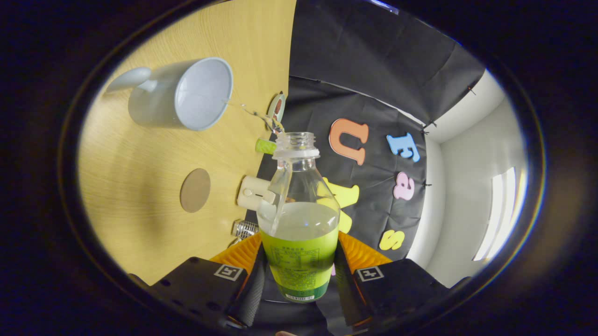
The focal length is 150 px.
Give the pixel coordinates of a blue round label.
no blue round label visible
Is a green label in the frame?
yep
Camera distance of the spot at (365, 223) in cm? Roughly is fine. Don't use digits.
eighty-eight centimetres
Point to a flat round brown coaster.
(195, 190)
